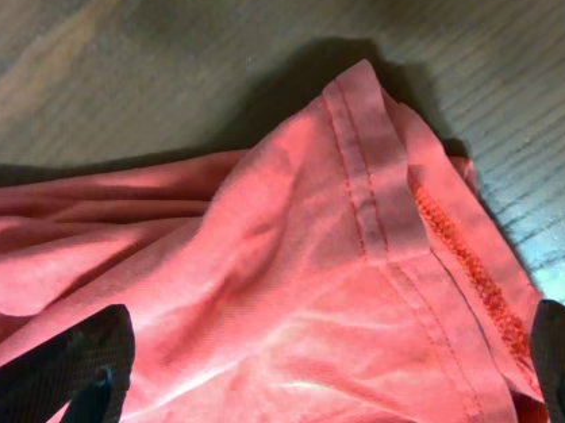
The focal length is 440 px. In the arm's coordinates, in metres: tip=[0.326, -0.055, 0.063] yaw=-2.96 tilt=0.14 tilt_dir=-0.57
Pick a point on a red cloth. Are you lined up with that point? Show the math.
Red cloth: pixel (303, 260)
Where the gripper would land: (341, 258)
Offset right in the picture ≈ -0.011 m
Offset up in the picture ≈ -0.003 m
Picture right, in the arm's axes = (cos(yaw), sin(yaw)) = (cos(-2.96), sin(-2.96)) = (-0.984, -0.181)
Picture up, in the arm's axes = (-sin(yaw), cos(yaw)) = (0.181, -0.984)
Move = offset right × picture right + offset up × picture up = -0.011 × (-0.984, -0.181) + (-0.003) × (0.181, -0.984) = (0.010, 0.005) m
New position = tip + move = (0.326, -0.055) + (0.010, 0.005) = (0.336, -0.050) m
Length of the move = √(0.010² + 0.005²) = 0.011 m
Lined up (within 0.02 m)? 0.011 < 0.02, so yes
